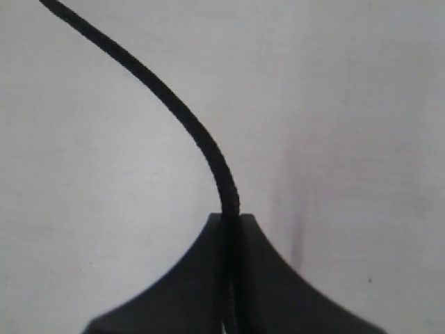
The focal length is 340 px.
Q1. the camera and the point at <223, 26> more than 330 millimetres apart?
A1. no

Q2. Estimate how far from the lens the point at <369, 259> is.
A2. 226 millimetres

Q3. The point at <401, 248> — depth?
A3. 224 millimetres

Q4. For this image, determine the depth of the point at <431, 78>.
A4. 232 millimetres

